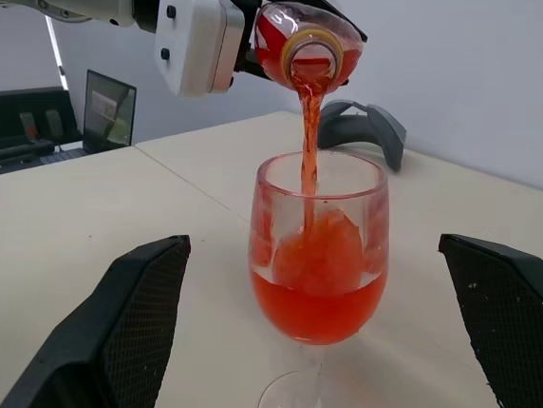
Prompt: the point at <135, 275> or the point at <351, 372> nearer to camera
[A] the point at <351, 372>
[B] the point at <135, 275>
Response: B

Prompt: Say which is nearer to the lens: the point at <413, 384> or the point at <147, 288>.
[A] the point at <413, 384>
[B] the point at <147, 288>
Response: B

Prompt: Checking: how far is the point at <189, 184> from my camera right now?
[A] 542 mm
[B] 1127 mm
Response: A

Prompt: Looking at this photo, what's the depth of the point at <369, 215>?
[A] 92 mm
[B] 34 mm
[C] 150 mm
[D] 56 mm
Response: C

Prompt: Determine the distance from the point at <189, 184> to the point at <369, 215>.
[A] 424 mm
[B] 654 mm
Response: A

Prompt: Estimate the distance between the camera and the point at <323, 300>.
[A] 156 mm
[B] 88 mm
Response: A

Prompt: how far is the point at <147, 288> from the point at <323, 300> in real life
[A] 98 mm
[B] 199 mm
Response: A

